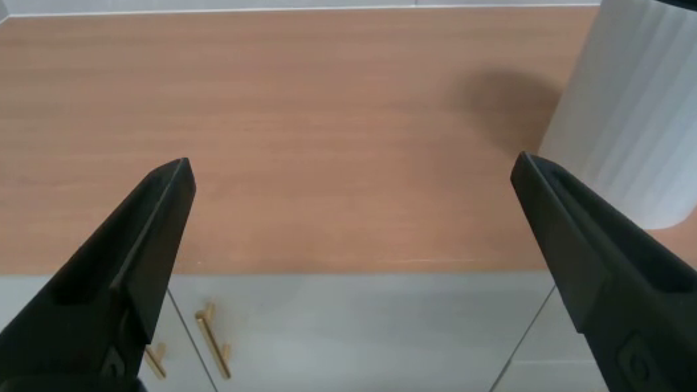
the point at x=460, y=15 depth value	79 cm
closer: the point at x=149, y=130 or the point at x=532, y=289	the point at x=532, y=289
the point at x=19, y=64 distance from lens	64 cm
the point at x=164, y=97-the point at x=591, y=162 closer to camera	the point at x=591, y=162
